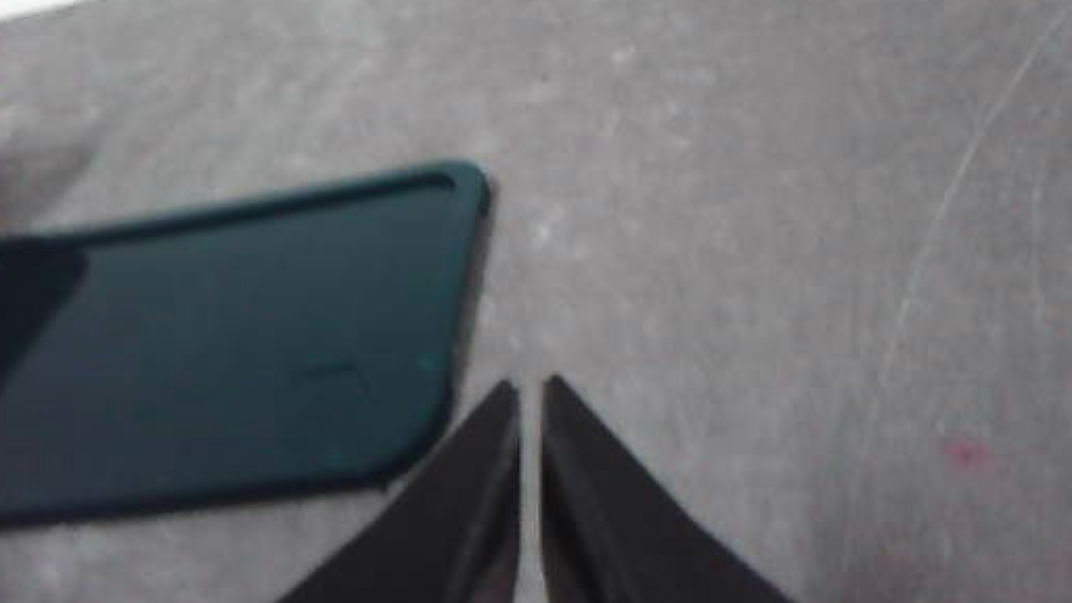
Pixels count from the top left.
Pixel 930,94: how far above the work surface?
0.000 meters

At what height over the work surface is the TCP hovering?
0.119 meters

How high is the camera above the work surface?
0.209 meters

